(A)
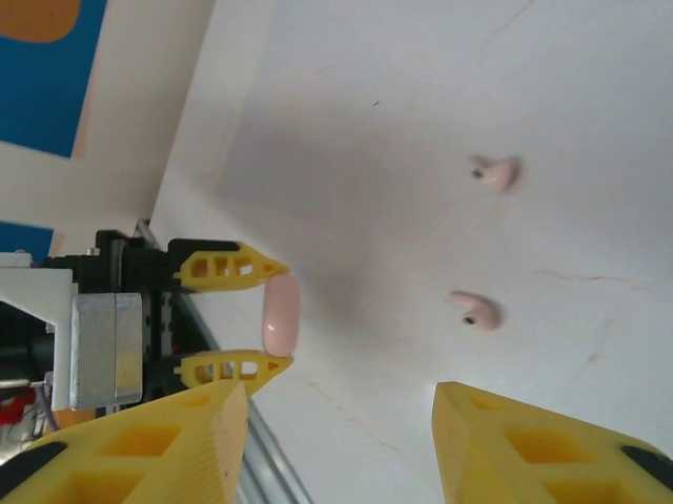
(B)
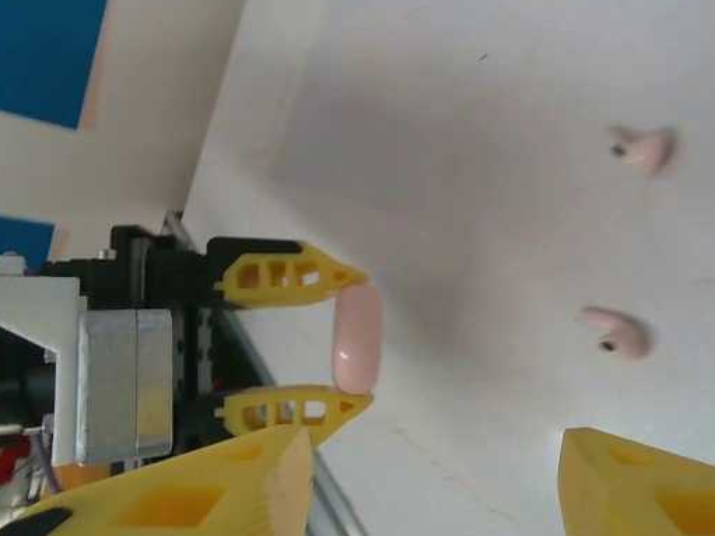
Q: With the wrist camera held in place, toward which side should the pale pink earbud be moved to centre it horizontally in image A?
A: left
